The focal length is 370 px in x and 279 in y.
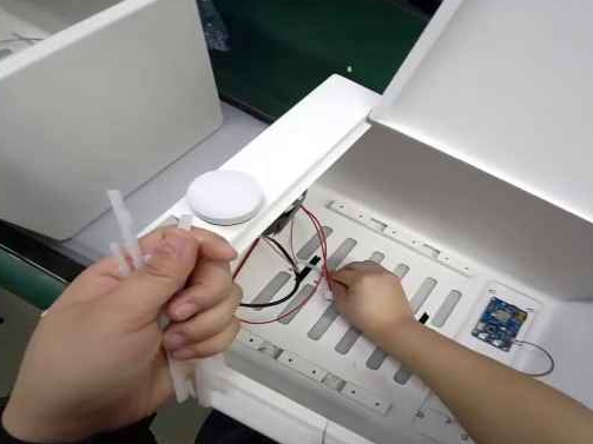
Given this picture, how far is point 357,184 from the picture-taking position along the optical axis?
1.684ft

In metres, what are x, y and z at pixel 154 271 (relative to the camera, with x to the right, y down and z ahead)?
(-0.059, 0.028, 0.165)

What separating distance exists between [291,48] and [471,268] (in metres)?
0.551

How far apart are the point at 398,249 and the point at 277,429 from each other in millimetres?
350

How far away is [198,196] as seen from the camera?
24.0cm

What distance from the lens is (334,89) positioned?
0.976ft

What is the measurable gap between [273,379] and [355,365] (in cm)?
10.0

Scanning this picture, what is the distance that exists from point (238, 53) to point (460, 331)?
2.148 ft

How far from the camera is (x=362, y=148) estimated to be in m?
0.514

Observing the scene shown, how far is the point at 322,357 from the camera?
17.48 inches

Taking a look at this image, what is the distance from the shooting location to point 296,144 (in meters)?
0.276

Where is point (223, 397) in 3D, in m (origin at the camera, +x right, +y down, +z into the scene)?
(-0.038, 0.126, 0.205)

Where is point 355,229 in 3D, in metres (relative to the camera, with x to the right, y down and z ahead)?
(0.085, 0.013, 0.513)

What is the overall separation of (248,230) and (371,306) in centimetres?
20.8

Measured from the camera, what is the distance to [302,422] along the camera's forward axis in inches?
8.14

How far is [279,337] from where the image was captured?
0.452 m

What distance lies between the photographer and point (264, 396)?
216 millimetres
